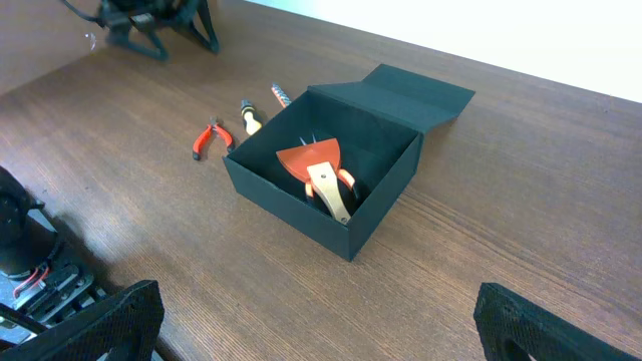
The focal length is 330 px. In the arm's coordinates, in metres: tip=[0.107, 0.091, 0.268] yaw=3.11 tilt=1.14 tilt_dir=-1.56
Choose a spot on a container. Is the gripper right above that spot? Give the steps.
Container: at (302, 205)
Going straight down, the gripper lands: below the image
Offset right in the image ≈ -0.037 m
Offset up in the image ≈ 0.190 m
Image right, in the arm's axes = (cos(yaw), sin(yaw)) = (cos(3.11), sin(3.11)) = (-1.000, 0.032)
Image up, in the arm's axes = (-sin(yaw), cos(yaw)) = (-0.032, -1.000)
Move = offset right * image right + offset up * image up = -0.037 * (-1.000, 0.032) + 0.190 * (-0.032, -1.000) = (0.031, -0.191) m
Goal = tip + move = (0.107, 0.091) + (0.031, -0.191) = (0.138, -0.100) m
Distance to move = sqrt(0.031^2 + (-0.191)^2) = 0.193 m
Lined up (within 0.02 m)? 0.193 >= 0.02, so no
